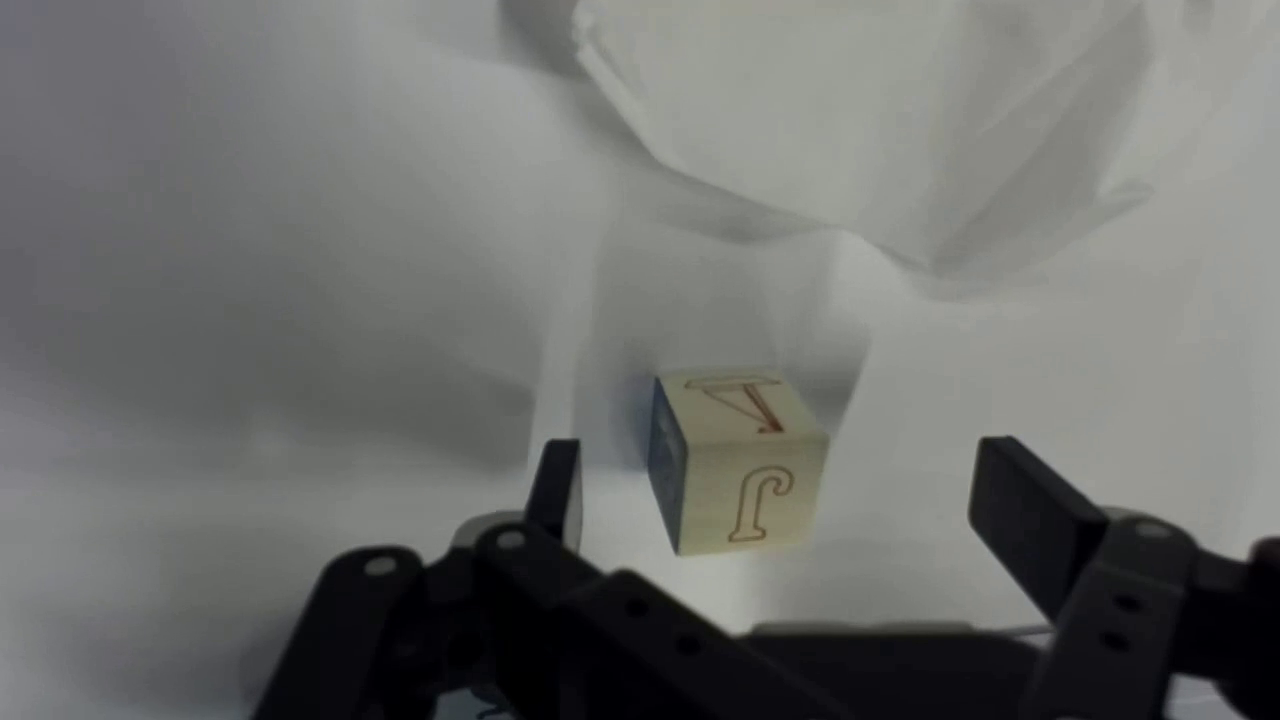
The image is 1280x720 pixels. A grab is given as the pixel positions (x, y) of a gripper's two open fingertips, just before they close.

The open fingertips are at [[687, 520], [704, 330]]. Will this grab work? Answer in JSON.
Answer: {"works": true}

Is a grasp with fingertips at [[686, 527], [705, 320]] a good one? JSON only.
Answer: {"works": true}

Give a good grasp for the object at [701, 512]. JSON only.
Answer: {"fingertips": [[584, 440], [829, 332]]}

